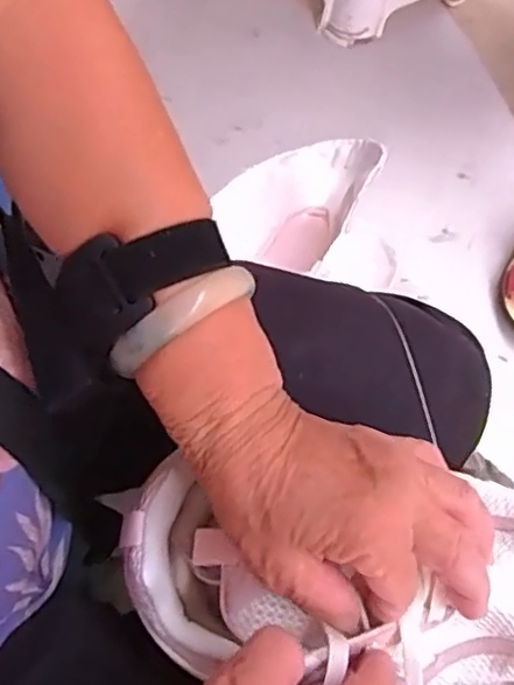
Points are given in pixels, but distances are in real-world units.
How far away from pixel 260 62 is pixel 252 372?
80.7 centimetres

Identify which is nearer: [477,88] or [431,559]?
[431,559]

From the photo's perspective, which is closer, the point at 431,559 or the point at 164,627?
the point at 431,559

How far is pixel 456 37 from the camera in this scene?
1.00 metres

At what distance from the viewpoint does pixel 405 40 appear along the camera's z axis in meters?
0.99

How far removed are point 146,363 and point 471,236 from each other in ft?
2.39

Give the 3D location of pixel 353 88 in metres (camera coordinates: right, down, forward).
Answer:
(0.134, -0.352, 0.968)

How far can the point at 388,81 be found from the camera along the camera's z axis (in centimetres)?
97.2

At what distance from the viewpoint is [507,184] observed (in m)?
0.93

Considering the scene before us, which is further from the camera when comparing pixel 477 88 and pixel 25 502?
pixel 477 88

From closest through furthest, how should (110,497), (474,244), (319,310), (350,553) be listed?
(350,553) < (319,310) < (110,497) < (474,244)

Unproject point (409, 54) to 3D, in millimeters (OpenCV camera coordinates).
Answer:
(217, -409, 986)

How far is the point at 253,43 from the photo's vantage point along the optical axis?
99.2 cm

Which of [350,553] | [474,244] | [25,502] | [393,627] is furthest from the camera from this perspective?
[474,244]

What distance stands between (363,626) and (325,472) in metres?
0.08

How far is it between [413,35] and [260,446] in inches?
34.96

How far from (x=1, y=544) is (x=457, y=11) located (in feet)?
3.37

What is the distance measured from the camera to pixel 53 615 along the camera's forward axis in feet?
1.19

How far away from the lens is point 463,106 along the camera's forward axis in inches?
37.77

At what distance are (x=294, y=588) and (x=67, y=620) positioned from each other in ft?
0.47

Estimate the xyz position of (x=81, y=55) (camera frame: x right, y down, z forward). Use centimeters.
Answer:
(-6.4, -10.5, 26.4)

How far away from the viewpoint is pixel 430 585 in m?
0.31

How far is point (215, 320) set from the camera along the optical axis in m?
0.28
